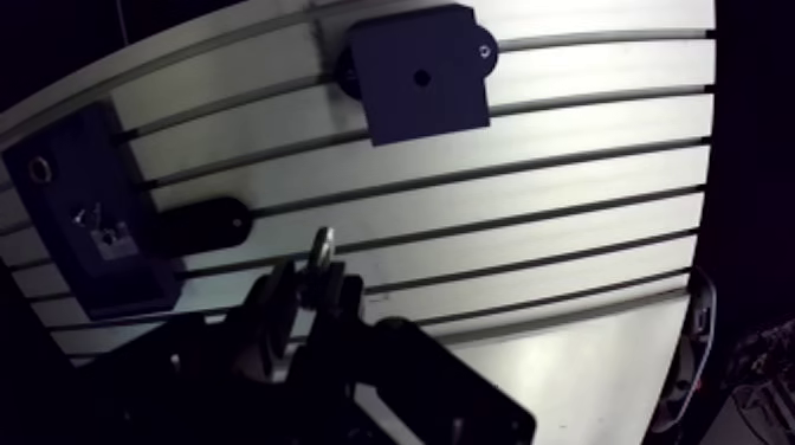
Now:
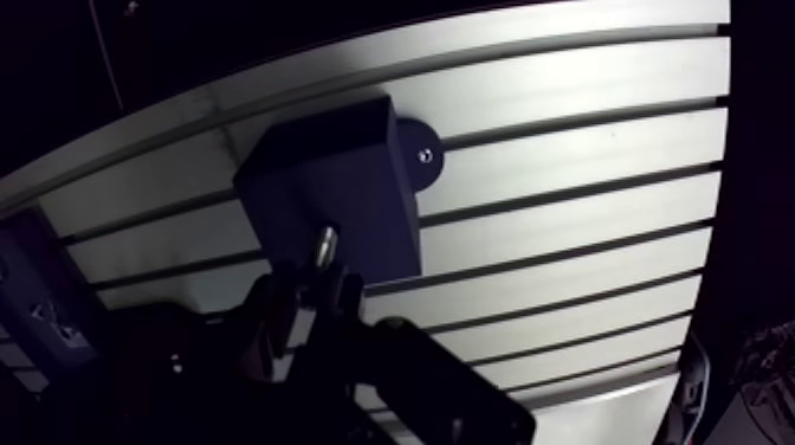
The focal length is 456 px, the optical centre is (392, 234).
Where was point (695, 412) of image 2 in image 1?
[705, 341]
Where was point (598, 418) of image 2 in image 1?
[617, 342]
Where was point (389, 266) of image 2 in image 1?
[465, 115]
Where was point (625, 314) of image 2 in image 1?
[641, 223]
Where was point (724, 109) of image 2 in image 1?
[712, 41]
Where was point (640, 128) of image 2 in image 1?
[647, 48]
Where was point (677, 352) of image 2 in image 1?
[685, 274]
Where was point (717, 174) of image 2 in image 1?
[710, 97]
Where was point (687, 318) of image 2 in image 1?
[693, 238]
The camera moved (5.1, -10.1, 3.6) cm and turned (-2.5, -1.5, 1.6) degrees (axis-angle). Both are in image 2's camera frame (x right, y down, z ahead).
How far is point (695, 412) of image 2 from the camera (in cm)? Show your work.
In image 1: (705, 341)
Lens distortion: too large to triangulate
Depth ≈ 39.4 cm
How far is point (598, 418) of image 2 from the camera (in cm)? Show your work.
In image 1: (617, 342)
Lens distortion: too large to triangulate
Depth ≈ 41.8 cm
